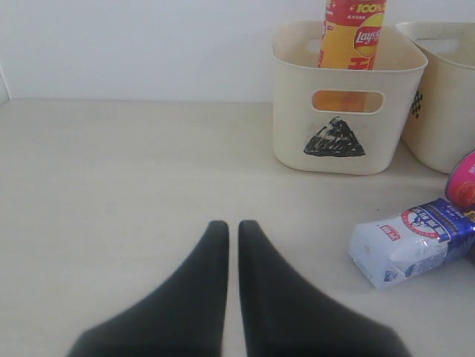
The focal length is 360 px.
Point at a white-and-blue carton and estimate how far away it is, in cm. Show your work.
Position in the image: (412, 239)
Edges: (403, 212), (423, 272)
Apparent size = sqrt((423 - 403)^2 + (272 - 212)^2) = 63 px
Actual size ≈ 5.6 cm
Depth = focal length * actual size / apparent size = 360 * 5.6 / 63 = 32.0 cm
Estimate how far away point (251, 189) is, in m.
0.464
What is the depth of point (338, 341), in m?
0.053
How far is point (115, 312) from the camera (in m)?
0.315
